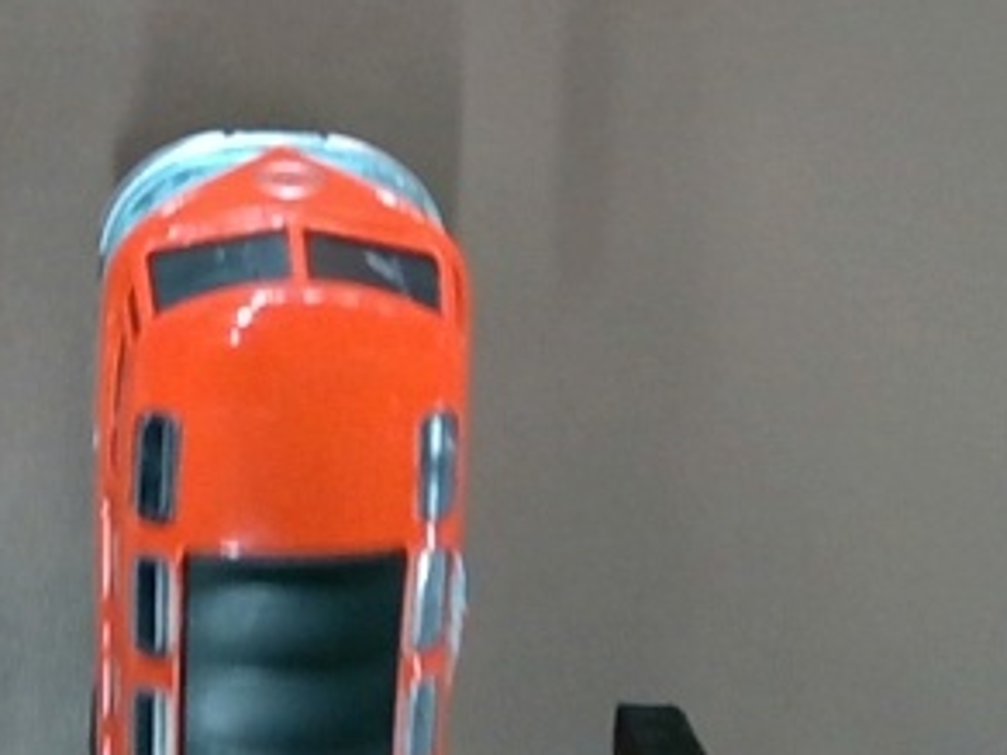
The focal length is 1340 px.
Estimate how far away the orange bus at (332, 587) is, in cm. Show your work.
True size ≈ 4.4 cm
Endpoints: (101, 583), (463, 590)
Apparent size = √((463 - 101)² + (590 - 583)²) = 362 px
Distance = focal length × true size / apparent size = 1340 × 4.4 / 362 = 16.3 cm
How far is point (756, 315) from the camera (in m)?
0.214
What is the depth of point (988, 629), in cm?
23.5
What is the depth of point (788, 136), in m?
0.208
